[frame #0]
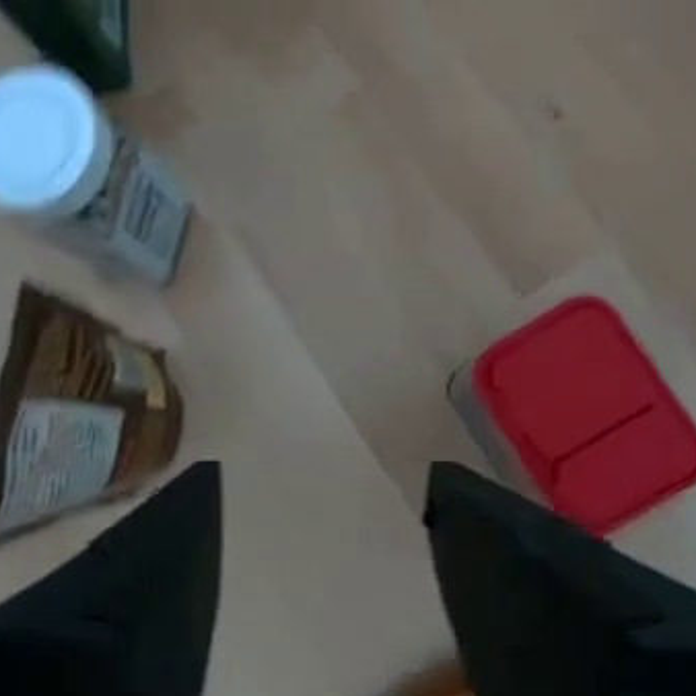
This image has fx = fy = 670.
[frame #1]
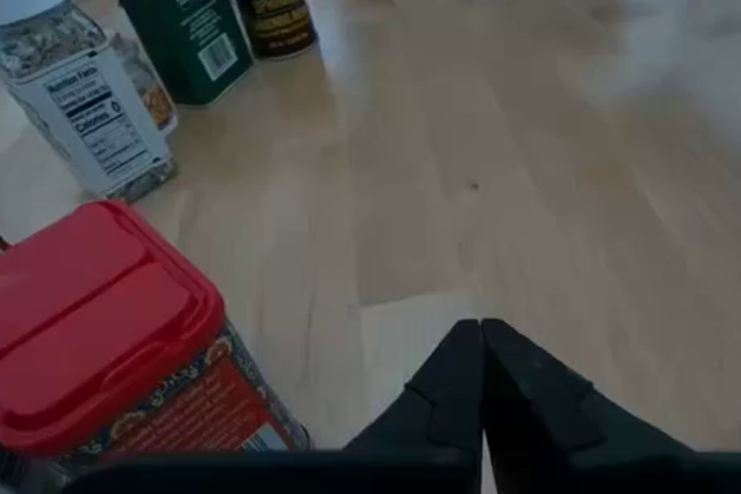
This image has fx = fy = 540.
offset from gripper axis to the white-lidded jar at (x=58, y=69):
17.1 cm left, then 4.9 cm up
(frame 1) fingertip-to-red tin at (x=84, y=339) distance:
8.3 cm
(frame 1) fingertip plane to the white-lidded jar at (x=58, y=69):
14.3 cm
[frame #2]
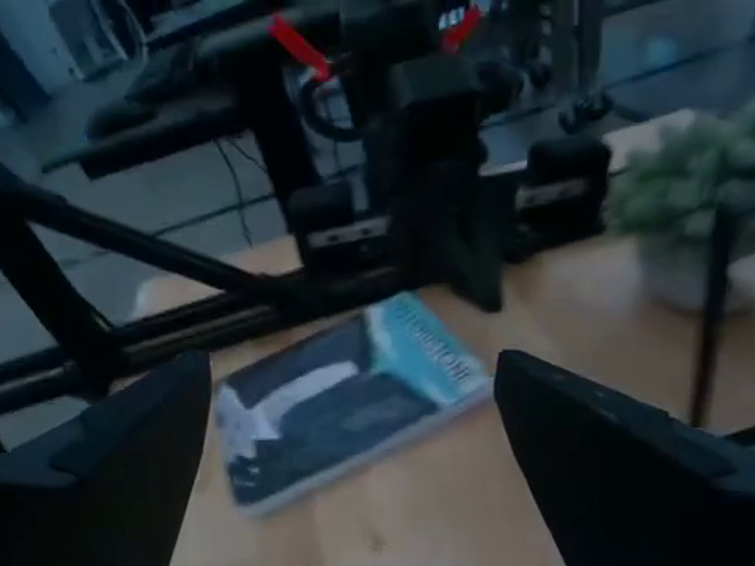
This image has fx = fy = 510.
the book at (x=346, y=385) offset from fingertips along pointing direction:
28.3 cm
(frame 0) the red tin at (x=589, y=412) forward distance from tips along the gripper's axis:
8.9 cm
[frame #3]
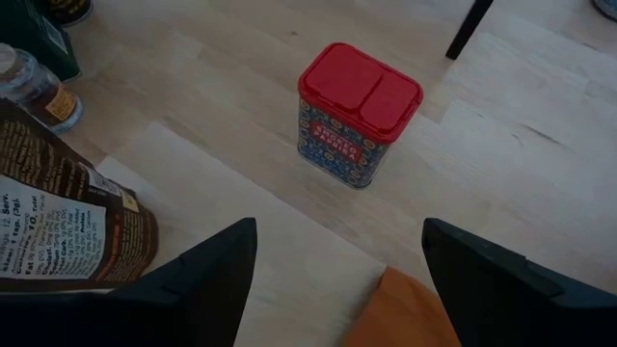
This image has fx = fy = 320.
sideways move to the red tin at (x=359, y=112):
1.6 cm right
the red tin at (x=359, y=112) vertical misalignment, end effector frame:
2.6 cm up
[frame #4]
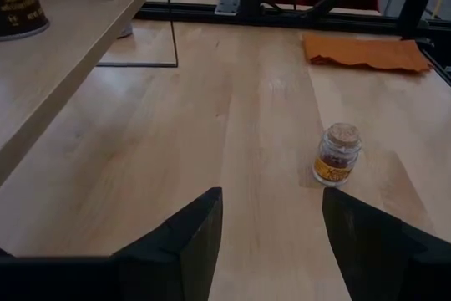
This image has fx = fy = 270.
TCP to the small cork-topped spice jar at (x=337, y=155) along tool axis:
15.6 cm
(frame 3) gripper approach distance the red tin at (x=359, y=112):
8.2 cm
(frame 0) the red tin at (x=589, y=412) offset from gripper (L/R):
8.7 cm right
